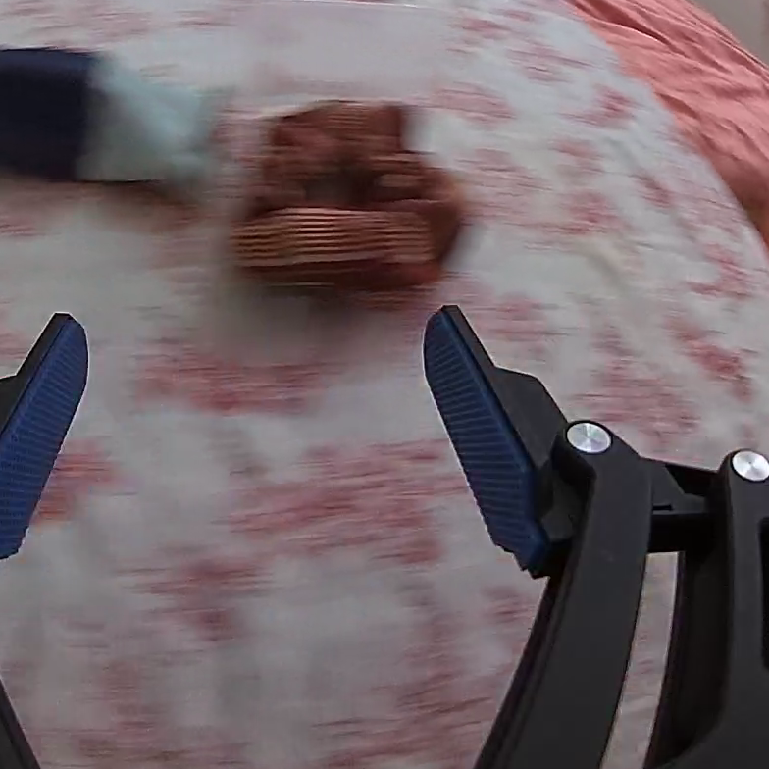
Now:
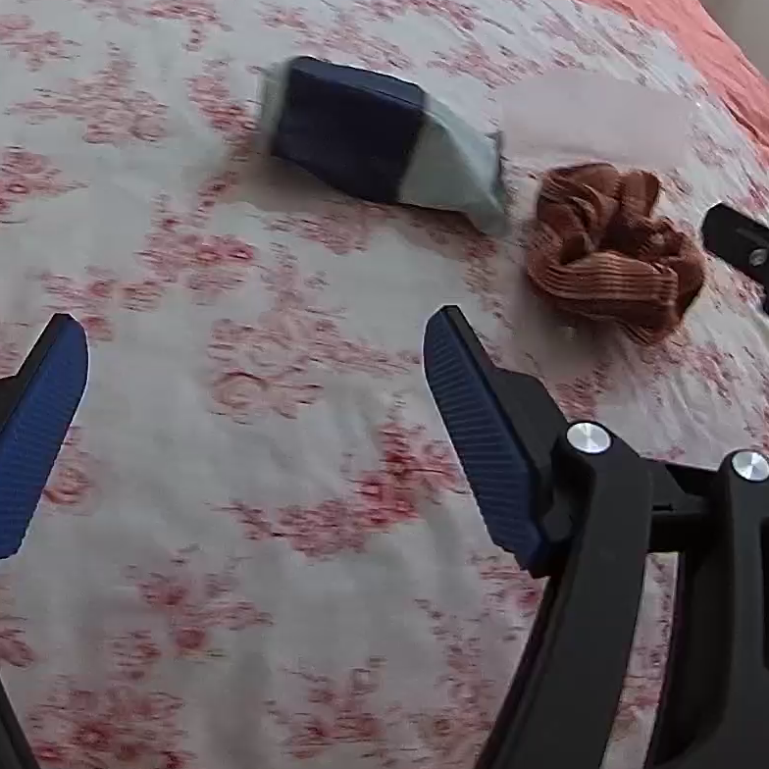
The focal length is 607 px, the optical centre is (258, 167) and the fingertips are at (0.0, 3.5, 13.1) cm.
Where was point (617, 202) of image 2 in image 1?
[351, 144]
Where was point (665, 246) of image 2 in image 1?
[407, 188]
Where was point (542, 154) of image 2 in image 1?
[286, 100]
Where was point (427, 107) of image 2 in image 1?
[97, 75]
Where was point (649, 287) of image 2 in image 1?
[374, 242]
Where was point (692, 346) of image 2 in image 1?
[484, 302]
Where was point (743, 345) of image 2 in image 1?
[569, 291]
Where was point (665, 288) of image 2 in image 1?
[404, 241]
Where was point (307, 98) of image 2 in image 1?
out of view
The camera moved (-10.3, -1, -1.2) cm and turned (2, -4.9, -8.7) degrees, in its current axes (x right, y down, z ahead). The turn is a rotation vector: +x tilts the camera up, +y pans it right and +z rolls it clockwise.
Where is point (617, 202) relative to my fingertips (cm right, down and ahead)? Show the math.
In image 1: (351, 144)
Lens distortion: too large to triangulate
Estimated depth ≈ 22.7 cm
Right of the camera ≈ 15.4 cm
Down from the camera ≈ 1.5 cm
From the fingertips = (right, down, depth) − fingertips = (15.4, 1.5, 22.7) − (0.0, 3.5, 13.1) = (15.4, -2.0, 9.6) cm
If I closed now, would that point be between the fingertips? no
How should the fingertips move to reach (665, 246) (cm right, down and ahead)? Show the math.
In image 1: (407, 188)
Lens distortion: too large to triangulate
Estimated depth ≈ 21.0 cm
Right of the camera ≈ 16.9 cm
Down from the camera ≈ 3.3 cm
From the fingertips = (right, down, depth) − fingertips = (16.9, 3.3, 21.0) − (0.0, 3.5, 13.1) = (16.9, -0.2, 7.9) cm
If I closed now, would that point be between the fingertips? no
